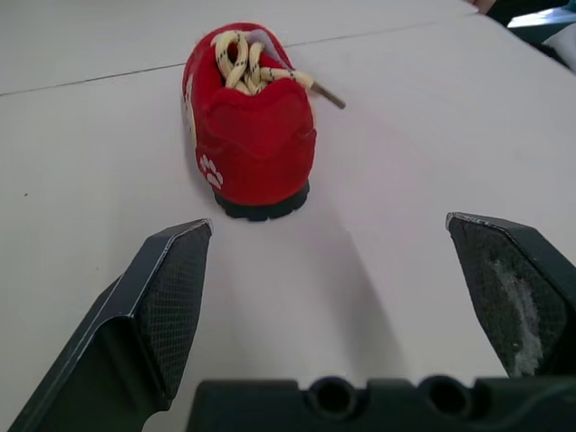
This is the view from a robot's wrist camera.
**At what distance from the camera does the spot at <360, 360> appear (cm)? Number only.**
13.3

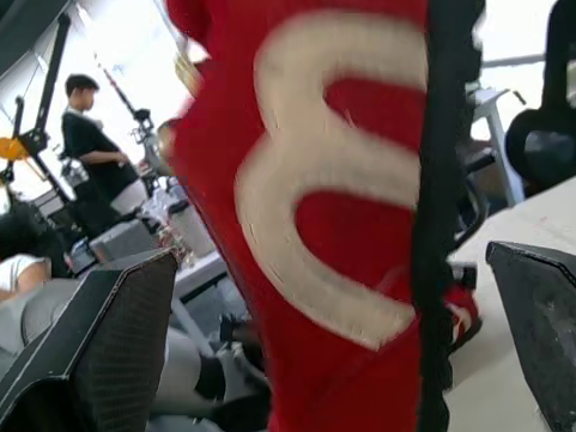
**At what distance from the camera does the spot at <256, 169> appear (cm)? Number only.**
9.3

